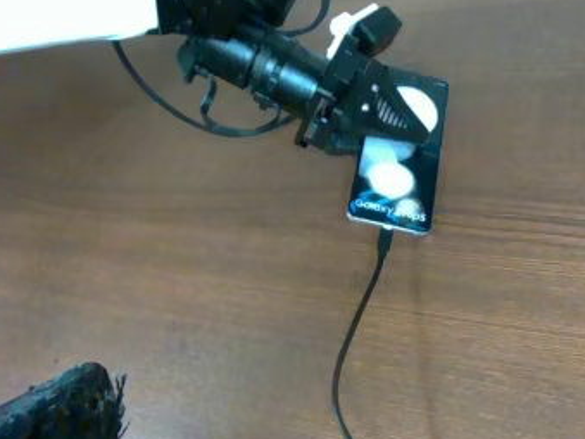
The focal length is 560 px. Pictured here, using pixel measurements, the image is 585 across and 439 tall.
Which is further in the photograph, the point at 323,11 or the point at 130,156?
the point at 130,156

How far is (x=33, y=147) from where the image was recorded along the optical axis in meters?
0.802

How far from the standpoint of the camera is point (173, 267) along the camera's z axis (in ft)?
1.883

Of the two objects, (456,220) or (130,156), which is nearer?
(456,220)

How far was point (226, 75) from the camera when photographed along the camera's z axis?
1.530 ft

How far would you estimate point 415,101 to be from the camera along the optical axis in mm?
510

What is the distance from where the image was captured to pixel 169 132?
68.8 cm

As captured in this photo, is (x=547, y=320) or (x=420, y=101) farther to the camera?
(x=420, y=101)

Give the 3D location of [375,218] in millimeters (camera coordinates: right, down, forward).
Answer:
(71, -1, 470)

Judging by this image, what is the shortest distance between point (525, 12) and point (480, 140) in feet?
0.531

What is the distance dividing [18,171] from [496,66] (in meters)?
0.617

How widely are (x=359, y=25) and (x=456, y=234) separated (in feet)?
0.649

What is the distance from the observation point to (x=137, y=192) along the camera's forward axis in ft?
2.153

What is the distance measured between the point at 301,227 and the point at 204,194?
0.132 m

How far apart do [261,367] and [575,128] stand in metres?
0.328

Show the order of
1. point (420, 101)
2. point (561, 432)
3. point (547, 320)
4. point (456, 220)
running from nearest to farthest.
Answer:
point (561, 432) < point (547, 320) < point (456, 220) < point (420, 101)

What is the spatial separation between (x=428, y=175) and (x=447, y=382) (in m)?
0.177

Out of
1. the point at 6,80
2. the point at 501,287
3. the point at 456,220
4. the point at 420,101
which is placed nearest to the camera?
the point at 501,287

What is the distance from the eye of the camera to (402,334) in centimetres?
42.6

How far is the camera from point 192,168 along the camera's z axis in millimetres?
635

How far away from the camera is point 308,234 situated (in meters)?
0.518

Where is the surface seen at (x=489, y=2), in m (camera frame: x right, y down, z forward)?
(0.207, -0.229, 0.557)

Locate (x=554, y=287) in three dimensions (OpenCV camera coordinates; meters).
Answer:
(0.191, 0.051, 0.386)
